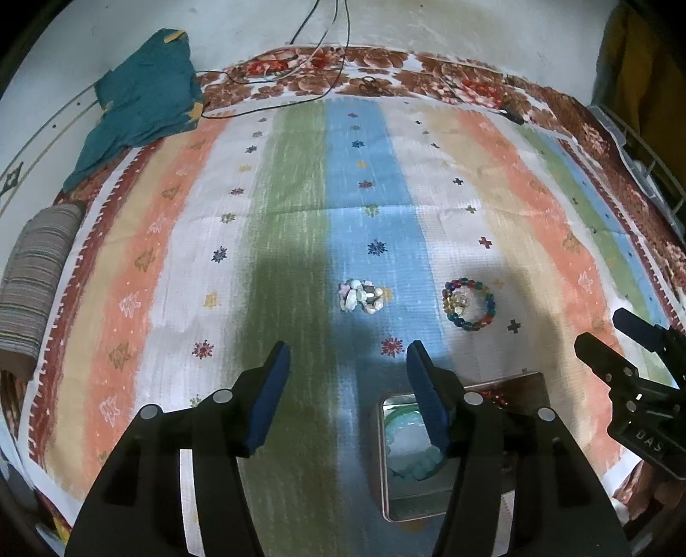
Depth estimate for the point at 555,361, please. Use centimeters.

22.3 centimetres.

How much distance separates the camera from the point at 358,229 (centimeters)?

31.3 centimetres.

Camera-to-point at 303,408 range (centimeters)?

20.5 centimetres.

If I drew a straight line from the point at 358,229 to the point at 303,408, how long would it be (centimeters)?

20.9 centimetres.

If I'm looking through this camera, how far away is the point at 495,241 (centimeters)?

30.3 centimetres.

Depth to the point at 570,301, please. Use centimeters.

26.6 centimetres.

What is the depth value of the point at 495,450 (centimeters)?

5.2 centimetres.

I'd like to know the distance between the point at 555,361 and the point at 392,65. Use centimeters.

85.8 centimetres.

